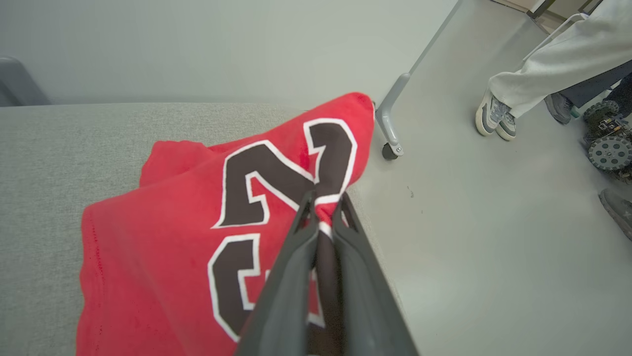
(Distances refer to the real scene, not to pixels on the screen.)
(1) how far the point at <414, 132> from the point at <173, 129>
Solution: 37.3 inches
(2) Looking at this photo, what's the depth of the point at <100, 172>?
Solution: 9.3 inches
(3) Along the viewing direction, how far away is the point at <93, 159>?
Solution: 9.5 inches
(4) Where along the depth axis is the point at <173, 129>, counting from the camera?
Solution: 11.5 inches
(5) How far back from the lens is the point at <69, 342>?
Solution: 6.6 inches
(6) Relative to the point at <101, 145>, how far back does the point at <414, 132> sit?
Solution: 30.4 inches
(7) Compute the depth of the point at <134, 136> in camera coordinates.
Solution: 10.6 inches
